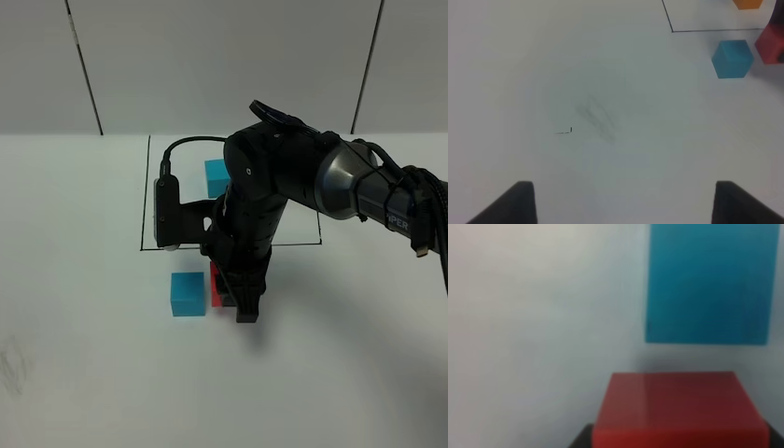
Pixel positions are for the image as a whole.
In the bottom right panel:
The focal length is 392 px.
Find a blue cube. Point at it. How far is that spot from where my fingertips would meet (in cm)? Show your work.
Where the fingertips would meet: pixel (670, 443), depth ≈ 12.0 cm
Blue cube: pixel (709, 277), depth ≈ 12.6 cm
Ahead = object depth − fingertip depth = 12.6 − 12.0 = 0.6 cm
Right of the fingertips ≈ 1.3 cm
Down from the fingertips ≈ -5.1 cm
Straight-line distance = √(ahead² + right² + down²) = √(0.6² + 1.3² + (-5.1)²) = 5.3 cm
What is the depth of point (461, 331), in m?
0.158
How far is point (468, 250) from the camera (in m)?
0.152
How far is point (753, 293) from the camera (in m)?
0.129
